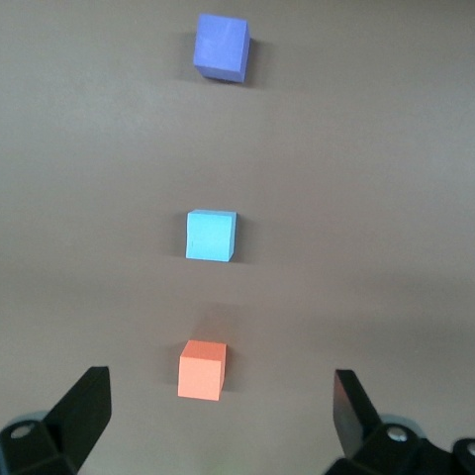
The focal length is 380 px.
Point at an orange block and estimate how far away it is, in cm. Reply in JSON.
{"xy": [203, 358], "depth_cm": 55.2}
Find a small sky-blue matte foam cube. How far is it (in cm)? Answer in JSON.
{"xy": [210, 228], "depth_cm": 51.0}
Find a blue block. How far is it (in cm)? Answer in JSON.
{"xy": [223, 39], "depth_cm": 46.4}
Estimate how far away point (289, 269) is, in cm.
57.7
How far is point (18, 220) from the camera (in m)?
0.59
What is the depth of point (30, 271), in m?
0.60
